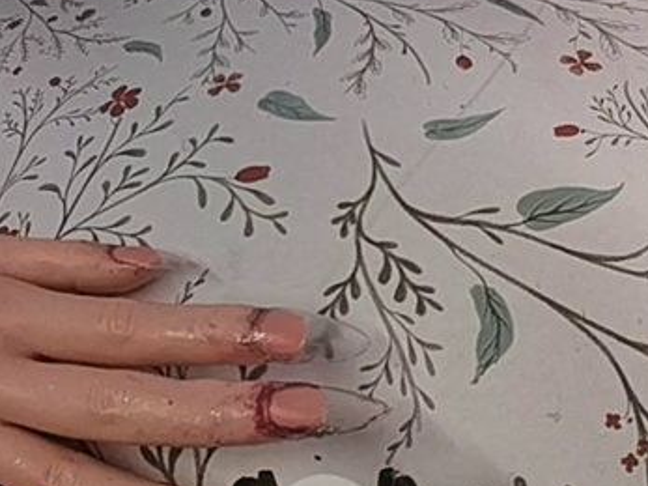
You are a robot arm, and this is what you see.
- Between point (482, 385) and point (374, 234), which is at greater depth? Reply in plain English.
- Farther: point (374, 234)
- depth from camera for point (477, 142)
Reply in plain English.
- It's roughly 0.191 m from the lens.
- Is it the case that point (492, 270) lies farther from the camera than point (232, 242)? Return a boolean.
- false
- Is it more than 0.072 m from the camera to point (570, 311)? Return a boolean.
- true
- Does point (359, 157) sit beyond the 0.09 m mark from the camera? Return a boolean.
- true
